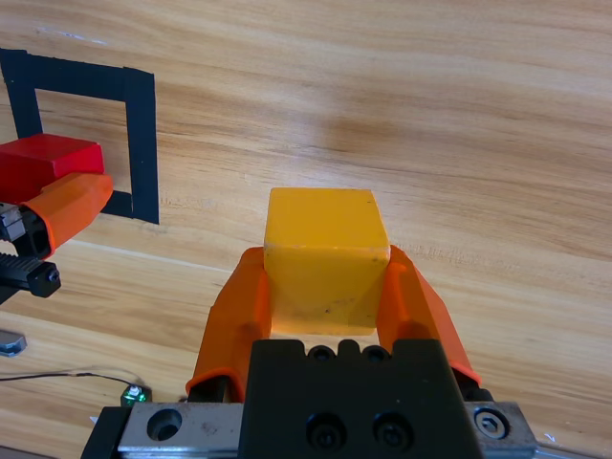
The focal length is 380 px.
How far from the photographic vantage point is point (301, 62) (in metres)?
0.212

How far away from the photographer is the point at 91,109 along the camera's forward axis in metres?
0.241

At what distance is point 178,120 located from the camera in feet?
0.775

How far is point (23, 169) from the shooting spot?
20.3 cm

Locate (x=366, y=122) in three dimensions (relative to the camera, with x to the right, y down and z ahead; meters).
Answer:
(0.036, -0.068, 0.221)

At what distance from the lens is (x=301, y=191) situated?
0.149m

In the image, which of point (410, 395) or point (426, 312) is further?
point (426, 312)

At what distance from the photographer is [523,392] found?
29.5 cm

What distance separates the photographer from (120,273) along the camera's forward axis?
11.71 inches

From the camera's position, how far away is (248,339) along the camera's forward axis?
0.099 metres

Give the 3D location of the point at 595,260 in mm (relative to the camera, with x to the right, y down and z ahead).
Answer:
(187, 15, 240)

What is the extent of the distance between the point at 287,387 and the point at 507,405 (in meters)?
0.048

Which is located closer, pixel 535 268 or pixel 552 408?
pixel 535 268

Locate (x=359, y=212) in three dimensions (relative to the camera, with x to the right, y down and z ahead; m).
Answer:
(0.020, -0.009, 0.139)

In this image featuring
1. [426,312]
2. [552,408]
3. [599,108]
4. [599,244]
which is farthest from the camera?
[552,408]

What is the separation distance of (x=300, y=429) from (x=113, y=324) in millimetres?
311

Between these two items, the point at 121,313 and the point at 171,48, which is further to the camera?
the point at 121,313

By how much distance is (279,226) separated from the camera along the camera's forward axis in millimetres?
131

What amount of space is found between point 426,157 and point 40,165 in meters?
0.217

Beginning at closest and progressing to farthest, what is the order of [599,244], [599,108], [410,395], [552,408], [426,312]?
1. [410,395]
2. [426,312]
3. [599,108]
4. [599,244]
5. [552,408]

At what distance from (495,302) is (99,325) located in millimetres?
322

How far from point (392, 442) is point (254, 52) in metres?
0.209

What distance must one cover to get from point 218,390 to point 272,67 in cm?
18.5
